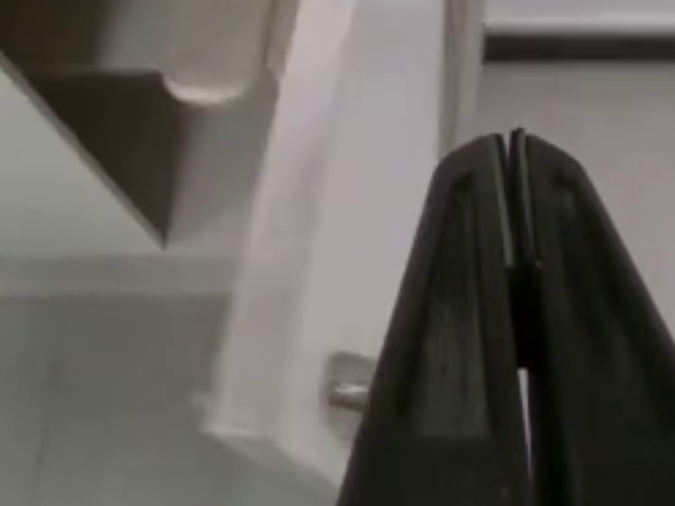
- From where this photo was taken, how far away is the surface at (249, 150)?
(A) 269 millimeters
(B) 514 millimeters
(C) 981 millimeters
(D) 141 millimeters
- C
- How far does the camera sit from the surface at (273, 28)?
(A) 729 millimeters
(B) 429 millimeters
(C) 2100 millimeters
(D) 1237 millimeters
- A
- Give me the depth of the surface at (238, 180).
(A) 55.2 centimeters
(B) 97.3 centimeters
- B
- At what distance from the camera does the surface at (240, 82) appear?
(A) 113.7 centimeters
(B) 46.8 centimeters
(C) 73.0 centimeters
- C
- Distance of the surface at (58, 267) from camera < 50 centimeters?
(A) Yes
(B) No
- B
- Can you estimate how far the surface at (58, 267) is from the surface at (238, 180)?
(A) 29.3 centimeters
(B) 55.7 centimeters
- A
